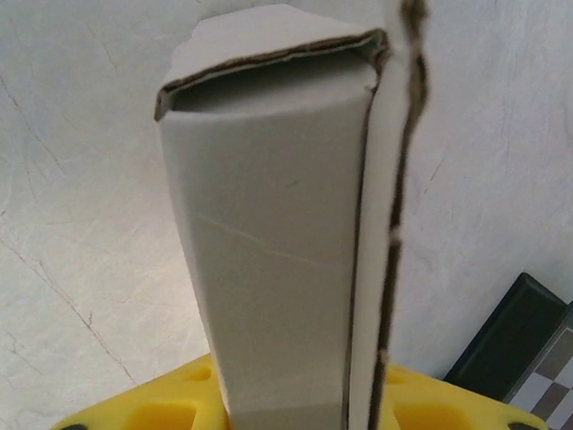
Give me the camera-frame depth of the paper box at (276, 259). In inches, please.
2.2
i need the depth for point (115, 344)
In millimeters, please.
197
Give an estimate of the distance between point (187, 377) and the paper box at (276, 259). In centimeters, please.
3.7
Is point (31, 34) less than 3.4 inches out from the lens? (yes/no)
No.
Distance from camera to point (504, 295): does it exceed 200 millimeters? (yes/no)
Yes.
